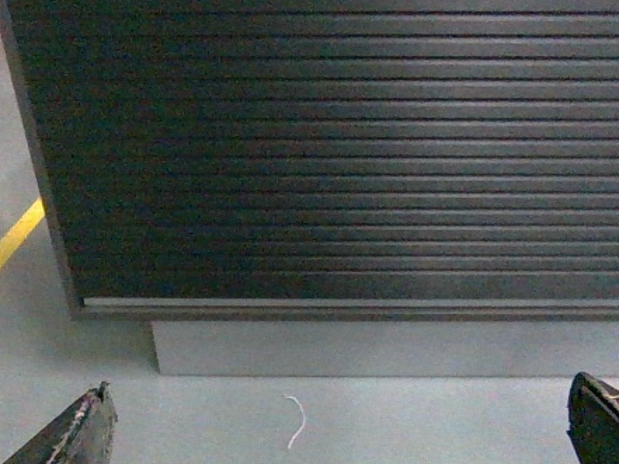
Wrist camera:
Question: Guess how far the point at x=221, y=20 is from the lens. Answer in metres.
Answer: 0.612 m

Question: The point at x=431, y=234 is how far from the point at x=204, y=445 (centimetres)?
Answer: 42.1 cm

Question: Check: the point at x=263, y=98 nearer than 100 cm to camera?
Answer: yep

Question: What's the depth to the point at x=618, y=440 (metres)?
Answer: 0.085 m

